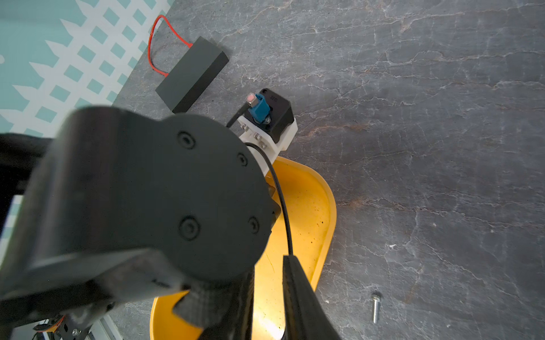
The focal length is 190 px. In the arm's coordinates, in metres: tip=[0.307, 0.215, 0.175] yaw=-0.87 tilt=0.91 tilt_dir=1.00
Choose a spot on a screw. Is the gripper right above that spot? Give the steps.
Screw: pixel (375, 296)
Where the gripper would land: (315, 259)
Gap right in the image ≈ 0.060 m
Gap up in the image ≈ -0.033 m
Image right, in the arm's axes = (cos(yaw), sin(yaw)) = (cos(-0.87), sin(-0.87)) = (0.645, -0.764)
Image up, in the arm's axes = (-sin(yaw), cos(yaw)) = (0.764, 0.645)
Move = gap right × image right + gap up × image up = 0.060 × (0.645, -0.764) + (-0.033) × (0.764, 0.645) = (0.013, -0.067) m
Goal = tip + move = (0.307, 0.215) + (0.013, -0.067) = (0.320, 0.148) m
Distance to move = √(0.013² + (-0.067)²) = 0.068 m
Lined up (within 0.02 m)? 0.068 ≥ 0.02, so no
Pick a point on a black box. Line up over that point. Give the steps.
Black box: pixel (205, 59)
Where the gripper would land: (315, 259)
Gap right in the image ≈ -0.198 m
Gap up in the image ≈ 0.357 m
Image right, in the arm's axes = (cos(yaw), sin(yaw)) = (cos(-0.87), sin(-0.87)) = (0.645, -0.764)
Image up, in the arm's axes = (-sin(yaw), cos(yaw)) = (0.764, 0.645)
Move = gap right × image right + gap up × image up = -0.198 × (0.645, -0.764) + 0.357 × (0.764, 0.645) = (0.145, 0.382) m
Goal = tip + move = (0.307, 0.215) + (0.145, 0.382) = (0.452, 0.597) m
Distance to move = √(0.145² + 0.382²) = 0.409 m
Lined up before the move (within 0.02 m)? 0.409 ≥ 0.02, so no
